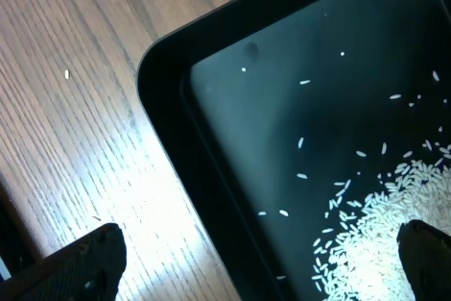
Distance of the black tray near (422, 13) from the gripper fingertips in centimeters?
That's about 16.4 cm.
